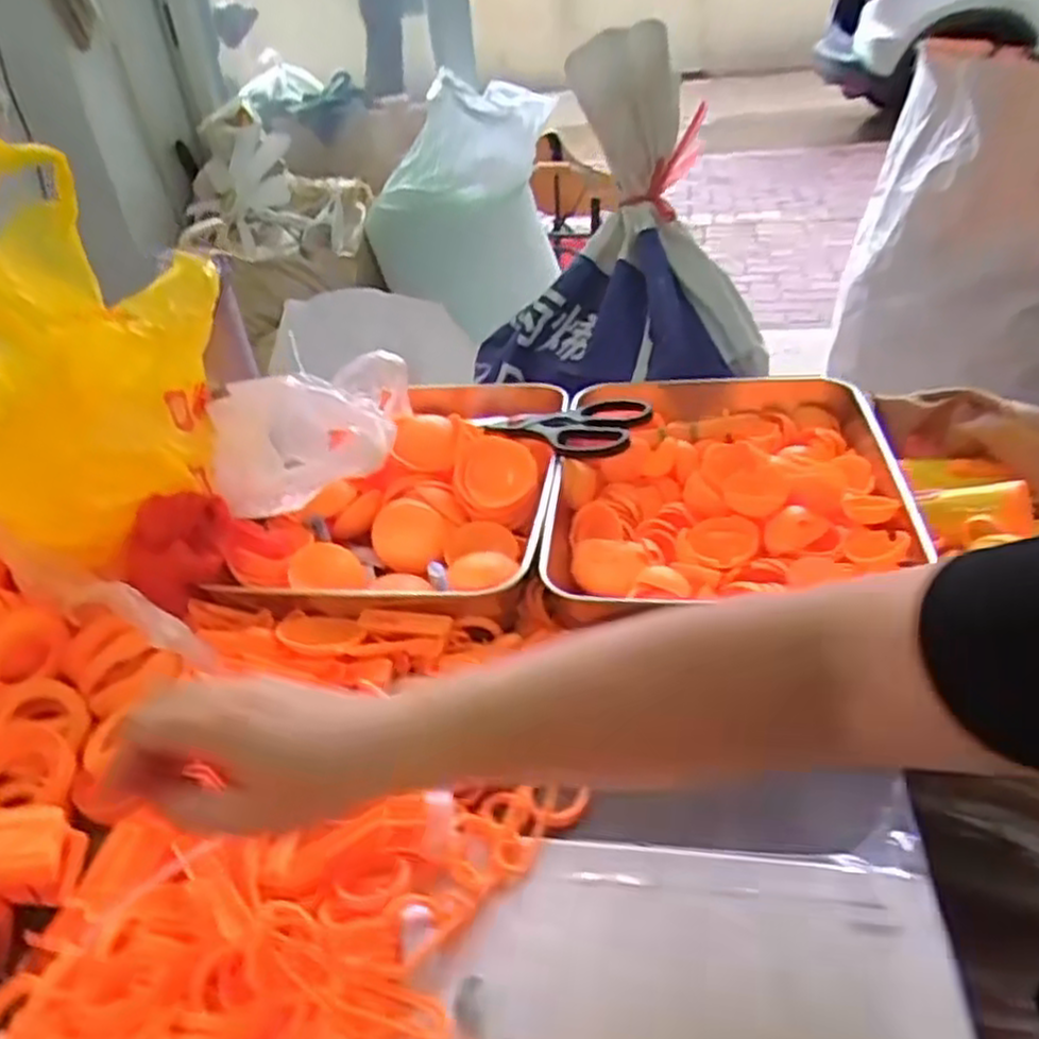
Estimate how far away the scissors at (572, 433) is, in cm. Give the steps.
Opposite edges: (474, 427), (648, 405)
Actual size across the line of sight ≈ 14.3 cm
Size in the image = sqrt((648 - 474)^2 + (427 - 405)^2) = 175 px
Focal length ≈ 790 px
Distance from the camera = focal length * actual size / size in the image = 790 * 14.3 / 175 = 64.6 cm
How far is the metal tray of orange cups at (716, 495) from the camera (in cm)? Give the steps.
Opposite edges: (540, 579), (925, 522)
Actual size across the line of sight ≈ 29.6 cm
Size in the image = sqrt((925 - 540)^2 + (579 - 522)^2) = 389 px
Distance from the camera = focal length * actual size / size in the image = 790 * 29.6 / 389 = 60.1 cm
